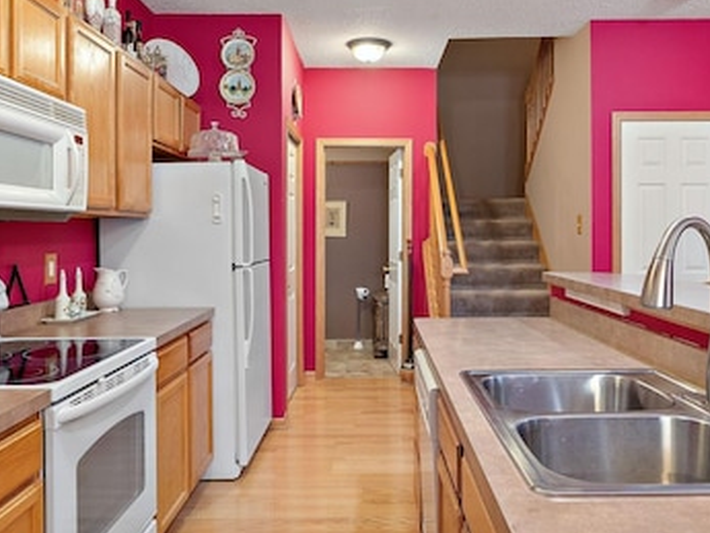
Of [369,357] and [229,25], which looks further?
[369,357]

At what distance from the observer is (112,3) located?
301 centimetres

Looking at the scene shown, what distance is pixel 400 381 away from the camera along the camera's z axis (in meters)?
5.50

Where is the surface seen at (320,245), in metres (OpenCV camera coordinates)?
(-0.28, -0.17, 5.41)

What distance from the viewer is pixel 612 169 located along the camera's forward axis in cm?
456

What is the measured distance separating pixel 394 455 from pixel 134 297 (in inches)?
63.9

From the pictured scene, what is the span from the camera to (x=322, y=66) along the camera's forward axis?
18.0 feet

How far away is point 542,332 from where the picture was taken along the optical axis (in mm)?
2440

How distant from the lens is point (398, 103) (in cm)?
557

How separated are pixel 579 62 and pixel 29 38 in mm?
3764

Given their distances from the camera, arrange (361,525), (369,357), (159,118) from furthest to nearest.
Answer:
(369,357) → (159,118) → (361,525)

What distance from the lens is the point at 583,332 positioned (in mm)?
2425

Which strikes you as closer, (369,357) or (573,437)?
(573,437)

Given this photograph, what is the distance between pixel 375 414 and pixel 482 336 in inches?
92.6

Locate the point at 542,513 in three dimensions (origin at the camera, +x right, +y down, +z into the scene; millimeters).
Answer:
(246, 324, 889)

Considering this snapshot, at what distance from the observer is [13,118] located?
6.50 ft

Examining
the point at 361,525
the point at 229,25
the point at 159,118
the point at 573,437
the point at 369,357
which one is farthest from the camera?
the point at 369,357

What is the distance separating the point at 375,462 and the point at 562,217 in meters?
2.63

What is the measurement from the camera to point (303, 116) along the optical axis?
216 inches

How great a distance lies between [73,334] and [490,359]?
160cm

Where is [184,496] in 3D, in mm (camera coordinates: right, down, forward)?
(-719, 971, 2868)

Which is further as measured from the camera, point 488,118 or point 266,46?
point 488,118

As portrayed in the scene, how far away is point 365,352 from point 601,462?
5.52m
